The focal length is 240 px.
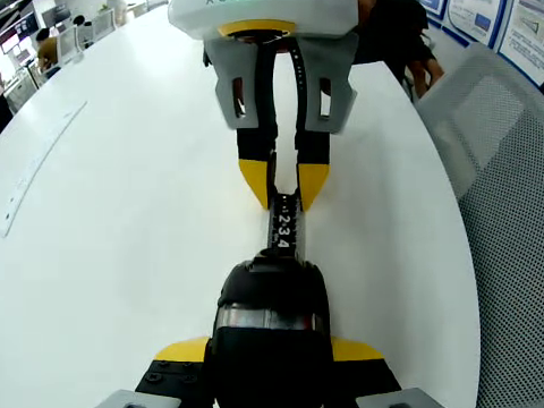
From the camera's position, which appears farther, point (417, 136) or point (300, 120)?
point (417, 136)

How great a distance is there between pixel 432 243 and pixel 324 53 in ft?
0.57

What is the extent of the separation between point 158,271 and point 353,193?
6.91 inches

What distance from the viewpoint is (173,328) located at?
0.14 metres

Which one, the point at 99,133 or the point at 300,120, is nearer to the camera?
the point at 300,120

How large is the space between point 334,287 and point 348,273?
1.5 cm

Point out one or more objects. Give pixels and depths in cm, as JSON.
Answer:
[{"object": "case", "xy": [273, 332], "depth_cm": 7.1}]

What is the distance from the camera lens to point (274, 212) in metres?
0.18

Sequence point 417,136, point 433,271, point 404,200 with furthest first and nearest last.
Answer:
point 417,136 → point 404,200 → point 433,271

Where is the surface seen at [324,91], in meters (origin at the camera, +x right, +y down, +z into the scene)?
(0.031, -0.069, 0.132)

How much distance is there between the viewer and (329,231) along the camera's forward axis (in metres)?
0.18

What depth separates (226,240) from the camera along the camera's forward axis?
0.593 feet

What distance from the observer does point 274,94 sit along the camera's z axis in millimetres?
292

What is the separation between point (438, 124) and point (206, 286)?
1.174ft

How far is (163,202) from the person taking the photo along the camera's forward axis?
0.20 m

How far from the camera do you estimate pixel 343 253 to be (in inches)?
6.83

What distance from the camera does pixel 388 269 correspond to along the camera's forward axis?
165mm

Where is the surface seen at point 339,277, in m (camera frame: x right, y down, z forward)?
(0.049, 0.053, 0.164)
